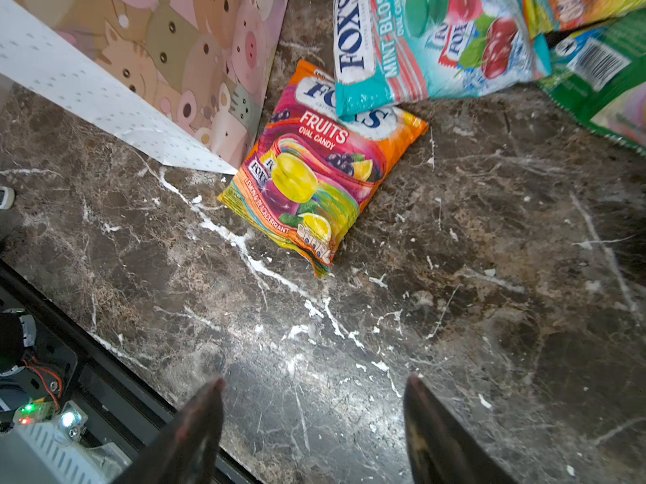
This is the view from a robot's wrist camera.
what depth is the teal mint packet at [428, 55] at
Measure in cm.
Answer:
19.9 cm
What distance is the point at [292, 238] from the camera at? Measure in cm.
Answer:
23.4 cm
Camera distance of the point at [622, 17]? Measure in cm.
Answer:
18.1 cm
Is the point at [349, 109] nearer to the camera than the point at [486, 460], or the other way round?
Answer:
the point at [486, 460]
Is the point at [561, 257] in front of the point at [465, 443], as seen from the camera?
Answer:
nope
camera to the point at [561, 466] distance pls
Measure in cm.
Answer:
18.4 cm
